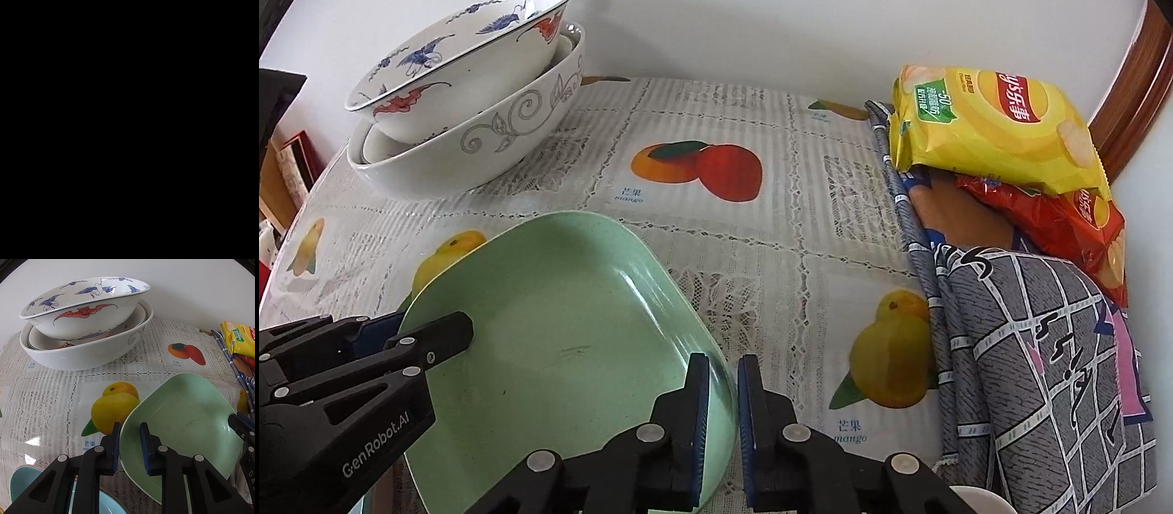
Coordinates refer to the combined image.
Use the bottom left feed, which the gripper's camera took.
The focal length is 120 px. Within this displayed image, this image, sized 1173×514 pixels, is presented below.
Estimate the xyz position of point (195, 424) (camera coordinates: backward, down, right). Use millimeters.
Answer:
(-133, 48, 89)

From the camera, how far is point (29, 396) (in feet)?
0.439

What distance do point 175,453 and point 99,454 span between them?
0.051 metres

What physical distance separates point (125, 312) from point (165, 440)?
150 millimetres

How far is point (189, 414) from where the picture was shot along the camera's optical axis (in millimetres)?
138

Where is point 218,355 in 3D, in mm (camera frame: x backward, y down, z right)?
(-218, -77, 210)

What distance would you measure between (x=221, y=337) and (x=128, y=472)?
36.9 centimetres

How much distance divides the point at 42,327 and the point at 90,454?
0.422 ft

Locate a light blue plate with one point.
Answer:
(26, 484)

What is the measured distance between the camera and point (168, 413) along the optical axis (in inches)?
5.29

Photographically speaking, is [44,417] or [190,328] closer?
[44,417]

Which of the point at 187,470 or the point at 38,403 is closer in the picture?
the point at 187,470

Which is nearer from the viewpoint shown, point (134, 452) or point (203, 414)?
point (134, 452)

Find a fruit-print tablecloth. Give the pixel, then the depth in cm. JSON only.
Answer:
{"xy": [34, 396], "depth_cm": 13.5}

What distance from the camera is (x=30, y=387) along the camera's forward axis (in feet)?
0.461

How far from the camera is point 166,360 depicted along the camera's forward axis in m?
0.182

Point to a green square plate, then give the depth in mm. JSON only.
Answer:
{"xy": [183, 416], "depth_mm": 136}

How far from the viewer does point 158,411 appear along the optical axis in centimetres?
13.2

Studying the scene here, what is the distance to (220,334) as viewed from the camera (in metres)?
0.245

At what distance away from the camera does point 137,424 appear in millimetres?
114
